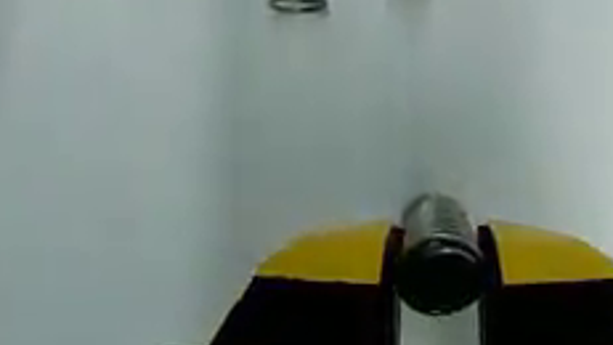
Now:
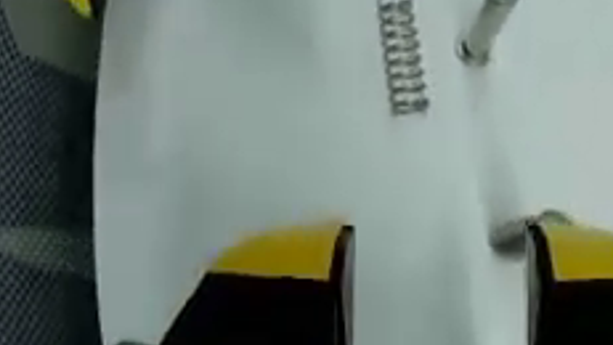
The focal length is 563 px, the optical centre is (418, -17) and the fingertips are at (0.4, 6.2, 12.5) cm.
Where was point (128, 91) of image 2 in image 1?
out of view
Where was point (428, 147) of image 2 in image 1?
[316, 67]
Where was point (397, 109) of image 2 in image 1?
[276, 4]
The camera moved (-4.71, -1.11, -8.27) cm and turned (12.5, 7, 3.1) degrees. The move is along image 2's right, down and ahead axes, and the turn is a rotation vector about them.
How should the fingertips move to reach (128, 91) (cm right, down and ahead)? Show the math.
Same point in image 1: out of view, so can't triangulate
Estimated depth ≈ 22.1 cm
Right of the camera ≈ -12.8 cm
Down from the camera ≈ 4.8 cm
From the fingertips = (right, down, depth) - fingertips = (-12.8, 4.8, 22.1) - (0.4, 6.2, 12.5) = (-13.2, -1.4, 9.6) cm
Between the fingers? no
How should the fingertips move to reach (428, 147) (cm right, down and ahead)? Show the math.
Same point in image 1: (316, 67)
Lens distortion: small
Corrected for the turn = (316, 67) rotated by (-12.5, -7, -3.1) degrees = (243, 212)
Disparity in x = 243 - 428 = -185 px
Pixels from centre = 243 - 418 = -175 px
Depth = (focal length × move right - pixels from centre × move ahead) / disparity = (563 × (-4.71) - (-175) × (-8.27)) / (-185) = (-2651.73 - 1447.25) / (-185) = -4098.98 / (-185) = 22.2 cm
Right of the camera ≈ 0.4 cm
Down from the camera ≈ 6.7 cm
From the fingertips = (right, down, depth) - fingertips = (0.4, 6.7, 22.2) - (0.4, 6.2, 12.5) = (0.0, 0.5, 9.7) cm
Between the fingers? no
